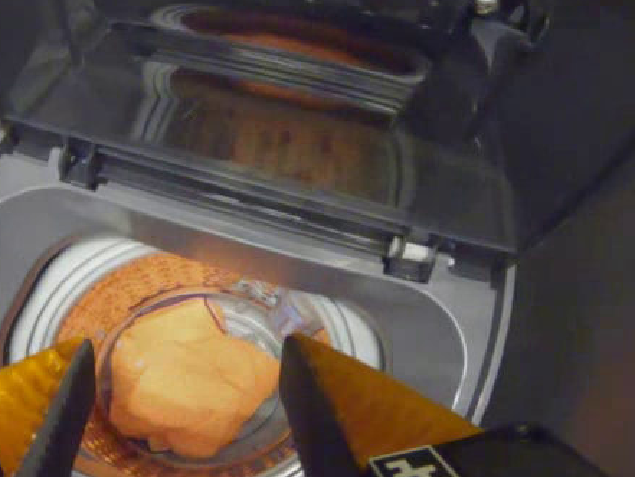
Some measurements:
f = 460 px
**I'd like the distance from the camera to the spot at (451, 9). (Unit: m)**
about 0.140 m

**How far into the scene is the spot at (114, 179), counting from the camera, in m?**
about 0.285 m

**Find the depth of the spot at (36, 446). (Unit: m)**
about 0.081 m

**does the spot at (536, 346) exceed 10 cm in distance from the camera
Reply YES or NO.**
YES

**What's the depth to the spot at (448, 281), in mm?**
about 273 mm

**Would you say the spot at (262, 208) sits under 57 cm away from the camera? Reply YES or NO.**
YES

